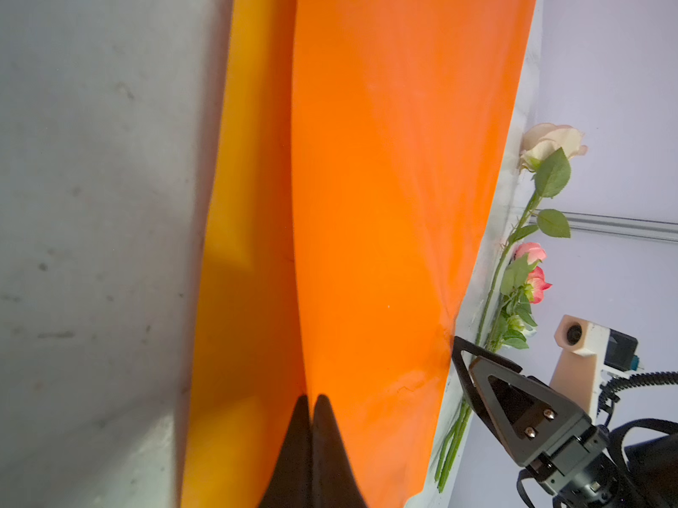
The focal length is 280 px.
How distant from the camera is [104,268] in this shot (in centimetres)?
5.8

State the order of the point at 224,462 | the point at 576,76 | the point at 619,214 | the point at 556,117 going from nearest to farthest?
1. the point at 224,462
2. the point at 576,76
3. the point at 556,117
4. the point at 619,214

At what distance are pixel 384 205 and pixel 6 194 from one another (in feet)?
0.370

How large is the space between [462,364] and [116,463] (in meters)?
0.323

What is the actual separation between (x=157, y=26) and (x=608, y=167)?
2.543ft

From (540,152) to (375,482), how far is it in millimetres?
428

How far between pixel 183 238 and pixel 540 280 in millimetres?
757

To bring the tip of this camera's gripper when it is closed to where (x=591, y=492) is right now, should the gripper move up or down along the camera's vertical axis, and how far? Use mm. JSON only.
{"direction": "down", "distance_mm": 142}

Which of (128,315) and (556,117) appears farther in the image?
(556,117)

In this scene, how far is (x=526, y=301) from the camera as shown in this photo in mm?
653

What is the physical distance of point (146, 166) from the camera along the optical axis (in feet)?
0.198

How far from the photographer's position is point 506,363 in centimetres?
32.5

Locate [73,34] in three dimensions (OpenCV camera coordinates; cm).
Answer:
(-4.8, -3.7, 4.7)

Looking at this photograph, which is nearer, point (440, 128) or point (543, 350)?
point (440, 128)

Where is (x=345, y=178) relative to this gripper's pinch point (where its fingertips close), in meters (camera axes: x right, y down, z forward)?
(0.011, -0.075, 0.009)

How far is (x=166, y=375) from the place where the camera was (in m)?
0.074

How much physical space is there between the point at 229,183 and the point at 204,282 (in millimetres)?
27

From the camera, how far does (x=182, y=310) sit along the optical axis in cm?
7.4

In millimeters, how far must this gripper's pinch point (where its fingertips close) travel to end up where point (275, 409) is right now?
23

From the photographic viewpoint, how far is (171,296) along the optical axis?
0.071m

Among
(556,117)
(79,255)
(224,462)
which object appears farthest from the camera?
(556,117)

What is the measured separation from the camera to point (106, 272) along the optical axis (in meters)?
0.059

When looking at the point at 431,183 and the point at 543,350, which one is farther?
the point at 543,350

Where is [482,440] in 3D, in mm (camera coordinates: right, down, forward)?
(326, 404, 696)

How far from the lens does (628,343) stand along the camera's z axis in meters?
0.276

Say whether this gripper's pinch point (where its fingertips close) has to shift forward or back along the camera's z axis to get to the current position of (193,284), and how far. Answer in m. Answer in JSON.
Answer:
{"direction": "back", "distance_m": 0.019}

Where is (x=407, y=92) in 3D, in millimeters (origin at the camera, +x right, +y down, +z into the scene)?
(28, -63, 121)
